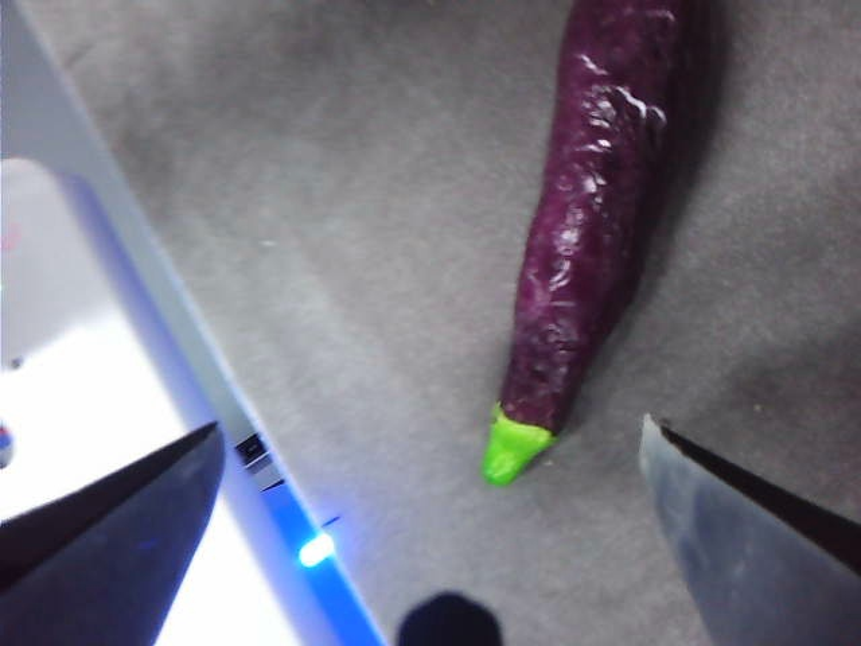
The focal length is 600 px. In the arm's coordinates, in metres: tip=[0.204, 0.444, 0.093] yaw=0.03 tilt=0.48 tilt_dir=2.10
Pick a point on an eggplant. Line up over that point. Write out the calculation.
Eggplant: at (592, 242)
Where the gripper would land: (494, 406)
Error right in the image ~ 0.034 m
Error up in the image ~ 0.051 m
Image right, in the arm's axes = (cos(yaw), sin(yaw)) = (cos(0.03), sin(0.03)) = (1.000, 0.030)
Image up, in the arm's axes = (-sin(yaw), cos(yaw)) = (-0.030, 1.000)
Move = error right * image right + error up * image up = 0.034 * (1.000, 0.030) + 0.051 * (-0.030, 1.000) = (0.032, 0.052) m
Target = tip + move = (0.204, 0.444) + (0.032, 0.052) = (0.236, 0.496) m
Distance to move = sqrt(0.032**2 + 0.052**2) = 0.061 m
Lined up already (within 0.02 m)? 0.061 >= 0.02, so no
